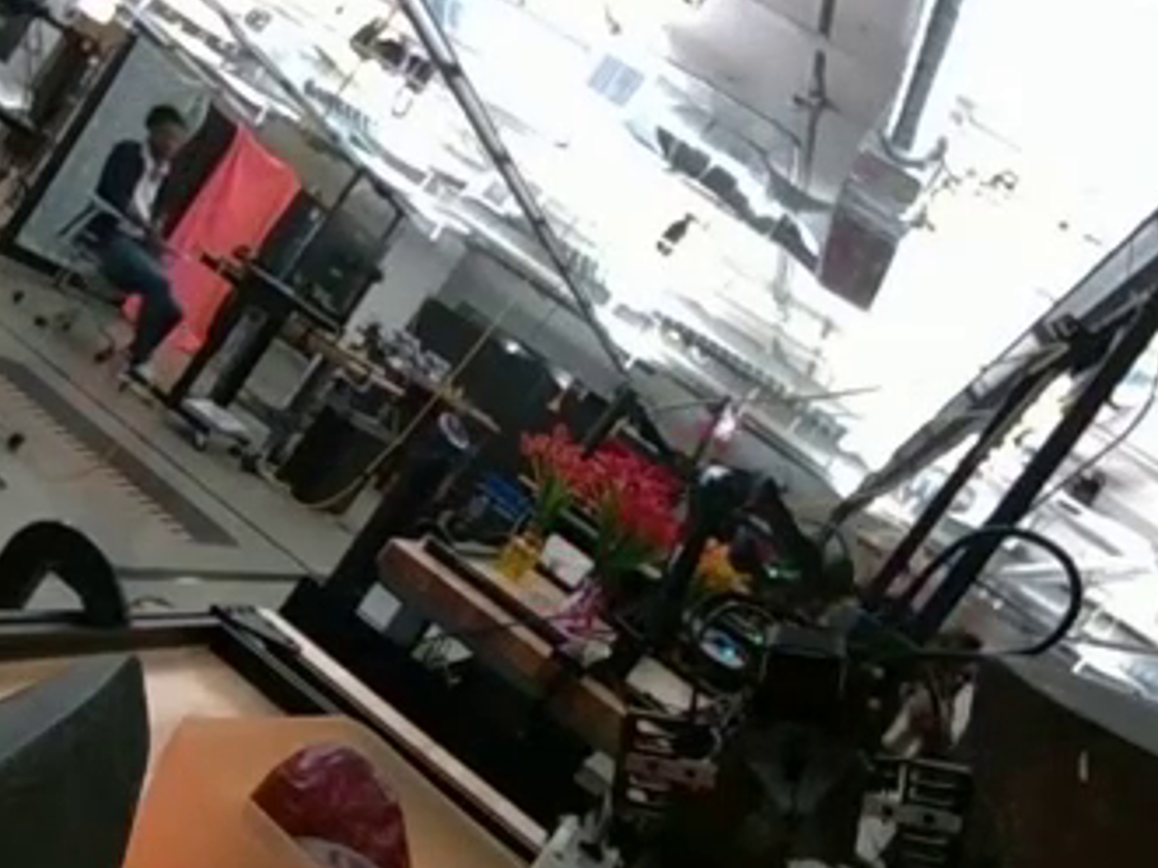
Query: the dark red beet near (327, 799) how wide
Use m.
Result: 0.042 m.
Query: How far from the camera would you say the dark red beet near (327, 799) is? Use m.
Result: 0.507 m.
